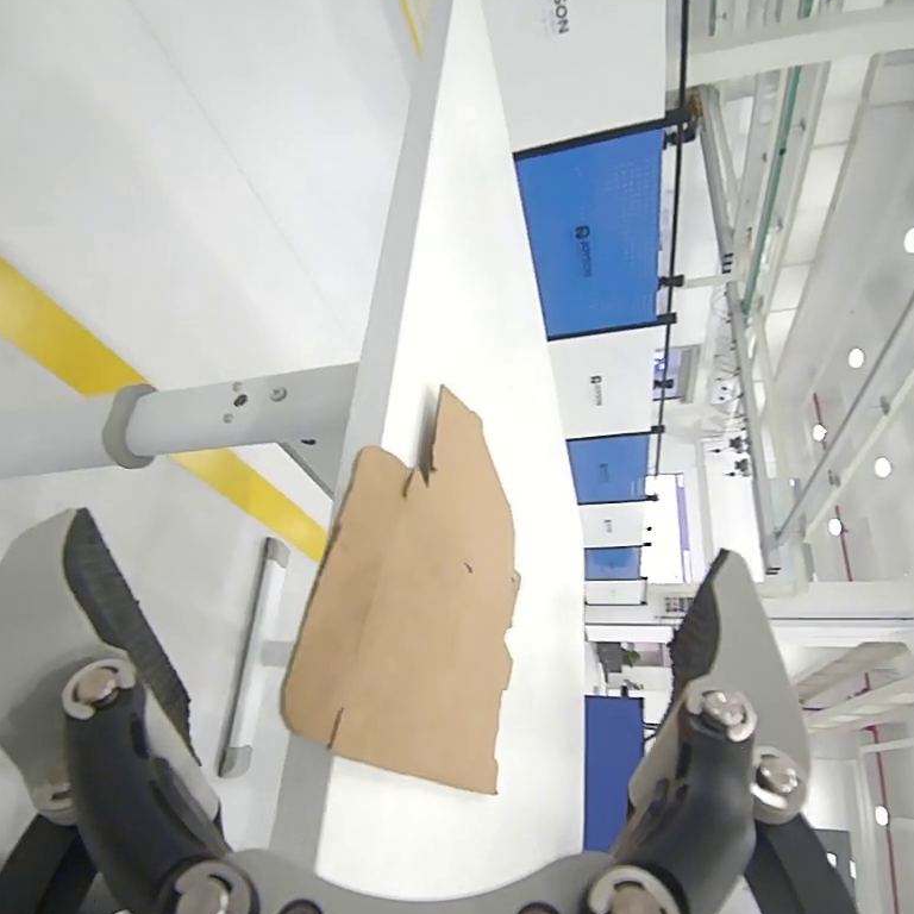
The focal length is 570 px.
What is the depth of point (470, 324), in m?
0.312
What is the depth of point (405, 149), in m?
0.256
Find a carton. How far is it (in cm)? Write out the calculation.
Location: (414, 603)
Edges: (385, 770), (432, 399)
Size in pixels = √((432 − 385)² + (770 − 399)²) = 374 px
Actual size ≈ 14.6 cm
Depth = focal length × actual size / size in pixels = 570 × 14.6 / 374 = 22.3 cm
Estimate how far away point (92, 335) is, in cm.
91.0
